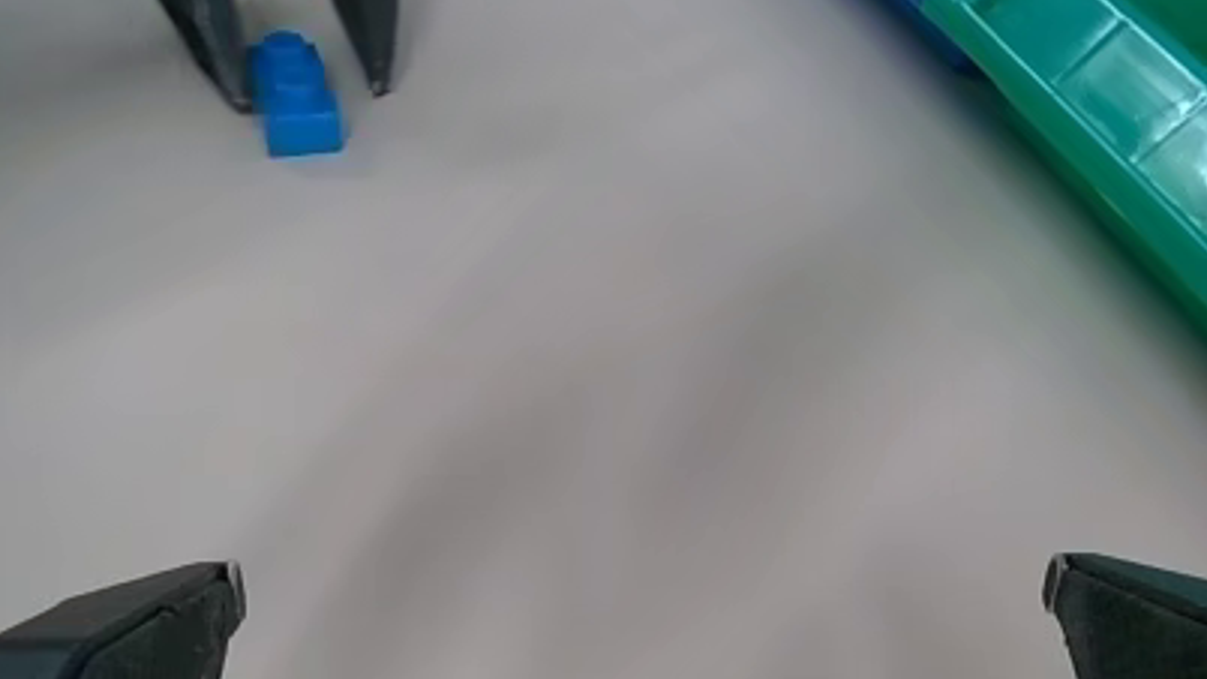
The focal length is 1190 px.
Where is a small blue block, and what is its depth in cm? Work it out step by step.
Pixel: (295, 103)
Endpoints: (276, 31), (311, 156)
Size in pixels = √((311 − 276)² + (156 − 31)²) = 130 px
Physical size ≈ 2.9 cm
Distance from the camera = focal length × physical size / size in pixels = 1190 × 2.9 / 130 = 26.5 cm
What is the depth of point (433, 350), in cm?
22.2
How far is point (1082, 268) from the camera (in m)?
0.251
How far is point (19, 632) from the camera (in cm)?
7.7
